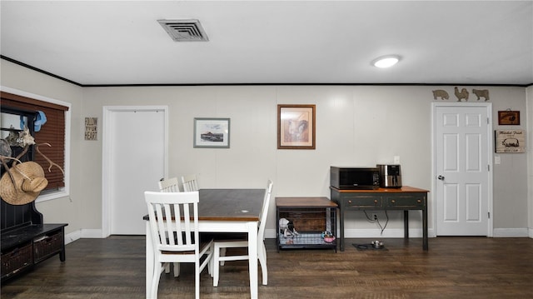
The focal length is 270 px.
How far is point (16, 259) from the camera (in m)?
2.412
